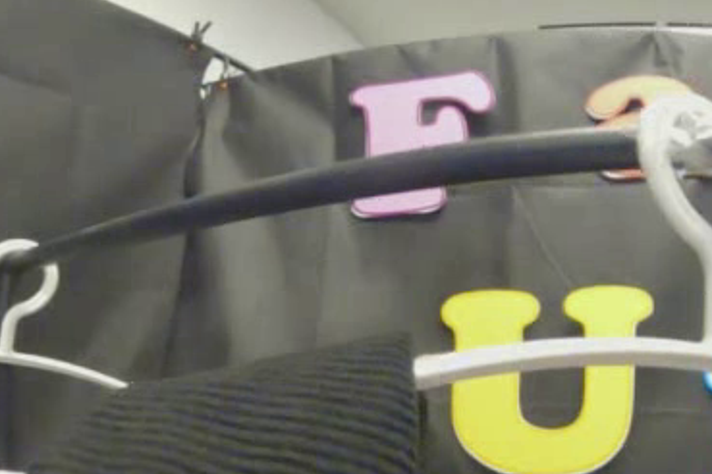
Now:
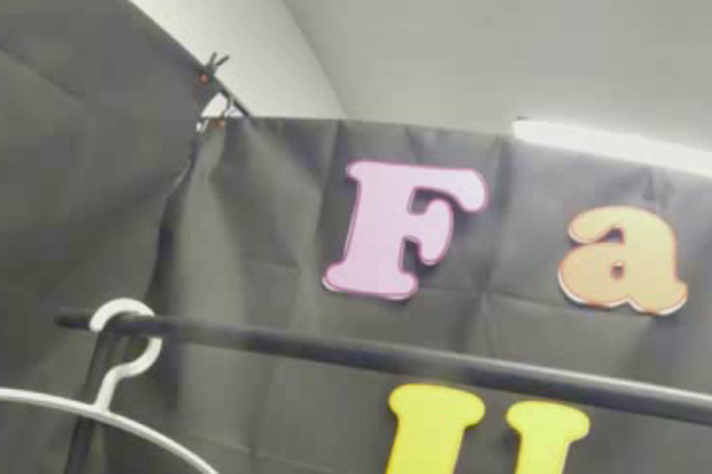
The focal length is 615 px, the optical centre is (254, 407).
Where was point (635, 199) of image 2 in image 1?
[647, 67]
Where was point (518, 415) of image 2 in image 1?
[575, 304]
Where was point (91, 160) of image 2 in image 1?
[93, 146]
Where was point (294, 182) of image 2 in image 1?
[303, 122]
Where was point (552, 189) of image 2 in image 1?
[559, 73]
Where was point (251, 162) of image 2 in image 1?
[258, 114]
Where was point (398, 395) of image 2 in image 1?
[449, 307]
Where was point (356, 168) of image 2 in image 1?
[358, 96]
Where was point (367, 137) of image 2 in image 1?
[363, 64]
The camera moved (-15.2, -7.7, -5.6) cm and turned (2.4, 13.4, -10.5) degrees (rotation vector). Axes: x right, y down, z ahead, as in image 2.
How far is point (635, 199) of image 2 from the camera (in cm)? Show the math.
Match in image 1: (647, 67)
Lens distortion: too large to triangulate
Depth ~ 101.0 cm
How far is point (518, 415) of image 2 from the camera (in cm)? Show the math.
Match in image 1: (575, 304)
Lens distortion: too large to triangulate
Depth ~ 102.6 cm
